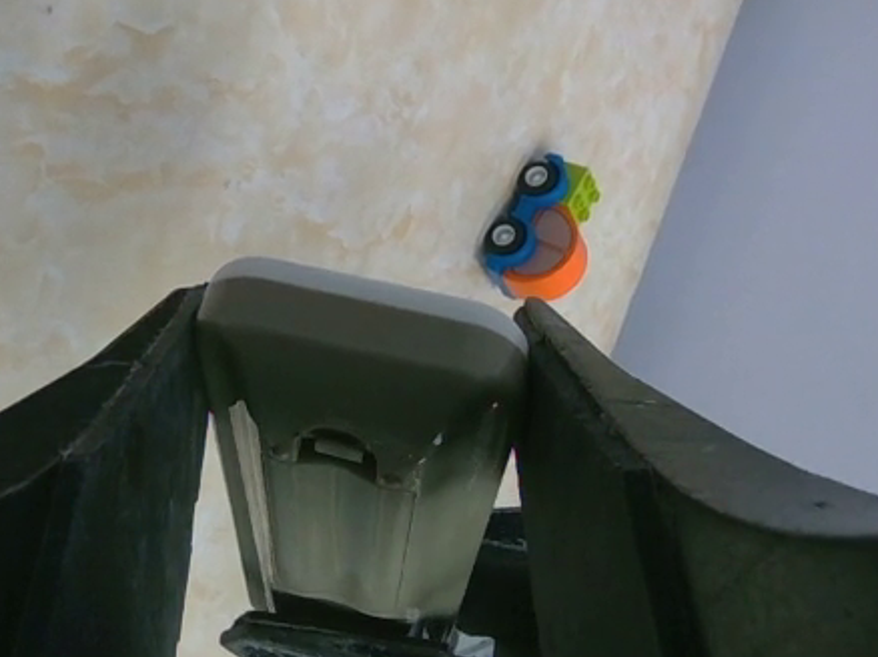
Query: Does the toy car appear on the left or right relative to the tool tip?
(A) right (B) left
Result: (A) right
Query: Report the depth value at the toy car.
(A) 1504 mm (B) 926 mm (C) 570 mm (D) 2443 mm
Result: (C) 570 mm
